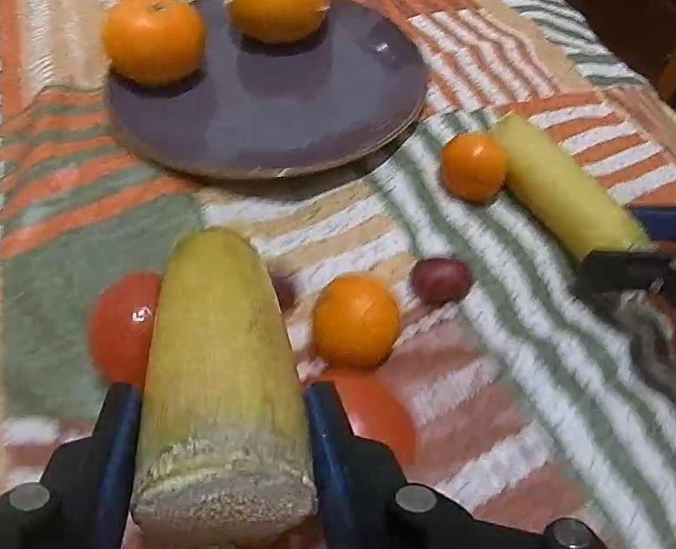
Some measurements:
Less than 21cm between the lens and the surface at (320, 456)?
yes
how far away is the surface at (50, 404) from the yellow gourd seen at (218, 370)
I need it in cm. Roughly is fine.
12cm
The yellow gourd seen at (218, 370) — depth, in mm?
104mm
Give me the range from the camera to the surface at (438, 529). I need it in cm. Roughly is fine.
7cm
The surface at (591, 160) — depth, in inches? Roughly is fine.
12in
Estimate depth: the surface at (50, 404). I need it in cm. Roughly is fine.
18cm
